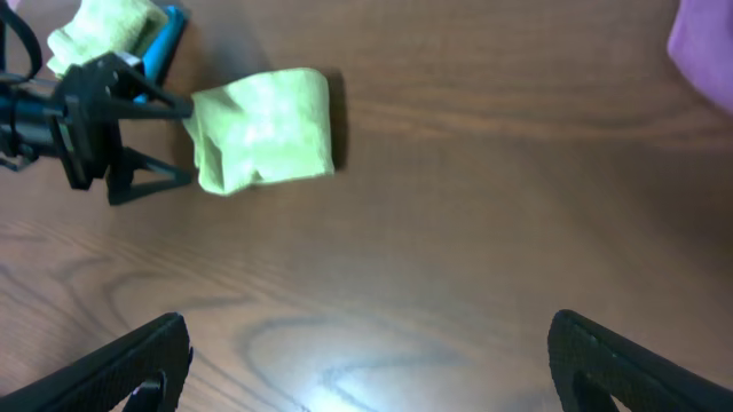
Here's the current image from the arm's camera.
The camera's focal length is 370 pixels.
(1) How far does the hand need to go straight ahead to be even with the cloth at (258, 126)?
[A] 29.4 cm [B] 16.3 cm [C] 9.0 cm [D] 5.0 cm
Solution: [A] 29.4 cm
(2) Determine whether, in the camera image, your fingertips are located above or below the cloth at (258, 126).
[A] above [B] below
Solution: [B] below
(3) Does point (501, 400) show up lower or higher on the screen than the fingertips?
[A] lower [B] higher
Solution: [A] lower
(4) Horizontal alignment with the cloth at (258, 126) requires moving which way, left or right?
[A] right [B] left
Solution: [B] left
